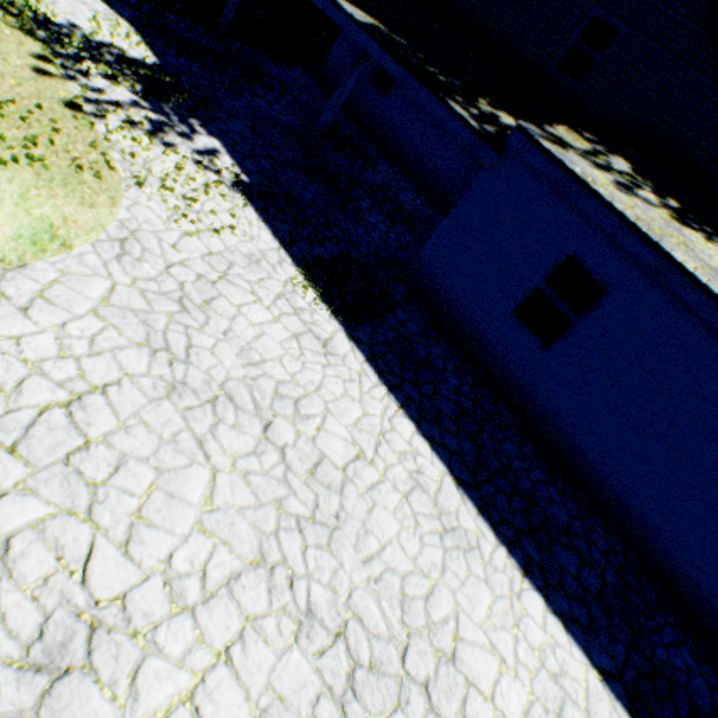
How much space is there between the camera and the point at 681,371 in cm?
770

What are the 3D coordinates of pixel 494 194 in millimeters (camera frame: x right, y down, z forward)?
(2389, -2905, 9159)

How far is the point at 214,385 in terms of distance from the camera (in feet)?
19.4

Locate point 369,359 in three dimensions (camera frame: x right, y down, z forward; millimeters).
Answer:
(168, -17, 7851)

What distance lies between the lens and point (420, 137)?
51.2ft

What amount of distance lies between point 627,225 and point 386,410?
4570mm

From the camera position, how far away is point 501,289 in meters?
9.32

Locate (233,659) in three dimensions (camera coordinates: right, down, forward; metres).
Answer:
(-0.91, 2.19, 4.24)

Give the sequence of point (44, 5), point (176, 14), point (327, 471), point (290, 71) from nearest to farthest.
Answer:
point (327, 471) < point (44, 5) < point (176, 14) < point (290, 71)

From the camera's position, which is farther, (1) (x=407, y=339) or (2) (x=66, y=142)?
(1) (x=407, y=339)

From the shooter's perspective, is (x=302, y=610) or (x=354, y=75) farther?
(x=354, y=75)

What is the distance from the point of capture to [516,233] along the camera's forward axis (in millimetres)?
8999

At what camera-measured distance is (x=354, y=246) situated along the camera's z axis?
10159mm

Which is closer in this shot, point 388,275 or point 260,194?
point 260,194

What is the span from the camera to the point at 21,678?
3.51 metres

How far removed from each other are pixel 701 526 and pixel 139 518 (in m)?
7.53

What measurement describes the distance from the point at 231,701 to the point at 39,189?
19.0 feet

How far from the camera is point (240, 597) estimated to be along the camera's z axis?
456 centimetres

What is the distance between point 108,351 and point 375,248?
247 inches

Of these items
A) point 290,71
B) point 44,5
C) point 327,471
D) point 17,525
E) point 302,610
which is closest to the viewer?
point 17,525

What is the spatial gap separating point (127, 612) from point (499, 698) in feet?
11.4

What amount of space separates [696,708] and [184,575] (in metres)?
6.34

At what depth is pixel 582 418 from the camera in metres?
8.71
